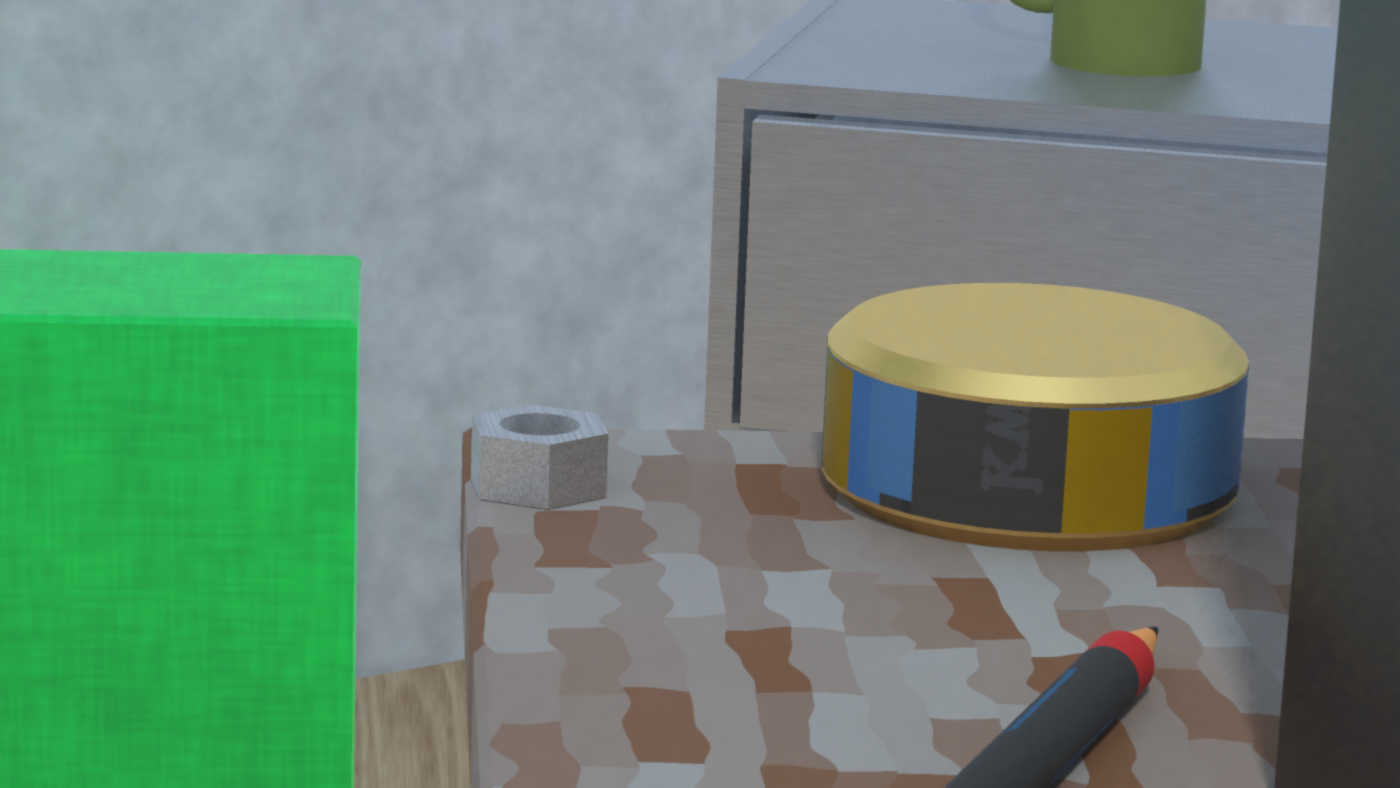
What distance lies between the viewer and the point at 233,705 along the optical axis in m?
2.309

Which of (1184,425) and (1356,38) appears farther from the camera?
(1184,425)

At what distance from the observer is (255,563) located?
89.97 inches

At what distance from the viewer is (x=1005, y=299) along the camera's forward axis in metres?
0.761

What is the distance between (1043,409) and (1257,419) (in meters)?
0.851

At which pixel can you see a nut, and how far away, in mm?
(539, 456), 722 mm

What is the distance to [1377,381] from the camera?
1.675ft

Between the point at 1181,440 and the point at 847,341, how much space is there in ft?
0.229

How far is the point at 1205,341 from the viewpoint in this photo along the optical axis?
0.733m

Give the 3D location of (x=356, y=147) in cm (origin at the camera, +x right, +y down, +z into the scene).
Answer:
(-27.7, -19.8, 294.1)

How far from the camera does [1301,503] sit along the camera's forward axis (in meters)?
0.567

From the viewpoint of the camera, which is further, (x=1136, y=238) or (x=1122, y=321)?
(x=1136, y=238)

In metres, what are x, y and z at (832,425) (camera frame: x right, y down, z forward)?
(0.027, 0.006, 0.733)

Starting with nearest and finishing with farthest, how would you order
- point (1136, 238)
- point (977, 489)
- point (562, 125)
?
point (977, 489) → point (1136, 238) → point (562, 125)

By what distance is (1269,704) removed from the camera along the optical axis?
2.070 ft

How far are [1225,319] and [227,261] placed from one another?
1.014m

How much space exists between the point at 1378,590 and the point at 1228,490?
22.3 centimetres

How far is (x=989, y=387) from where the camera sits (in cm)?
70.1
